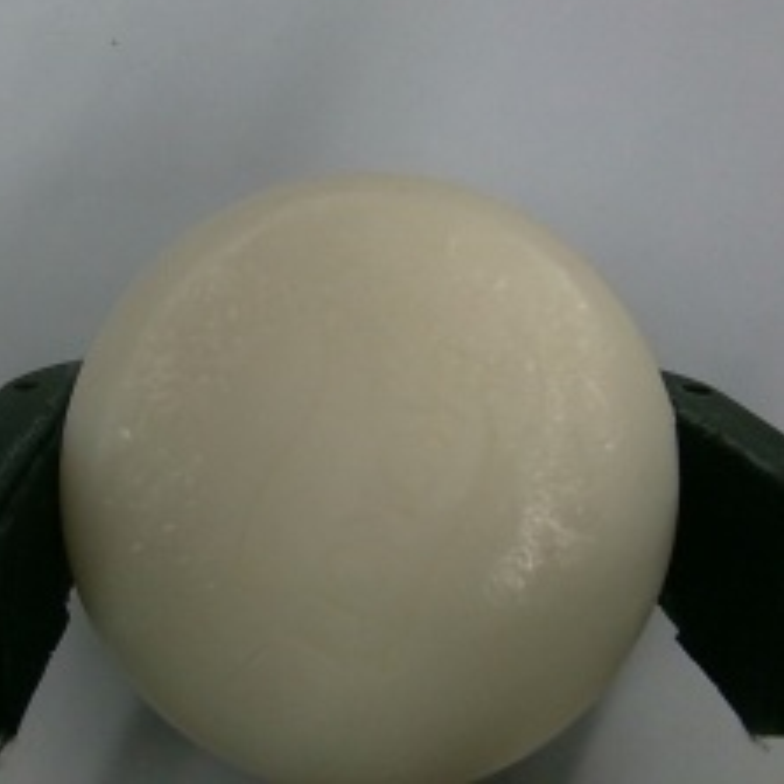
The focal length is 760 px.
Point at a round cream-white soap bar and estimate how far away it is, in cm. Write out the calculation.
Pixel: (369, 446)
Endpoints: (64, 479), (673, 479)
Span in the image = 673 - 64 = 609 px
Real span ≈ 5.8 cm
Distance = focal length * real span / span in the image = 760 * 5.8 / 609 = 7.2 cm
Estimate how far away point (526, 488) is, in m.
0.068
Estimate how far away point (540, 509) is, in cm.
6.7
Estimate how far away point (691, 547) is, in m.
0.081
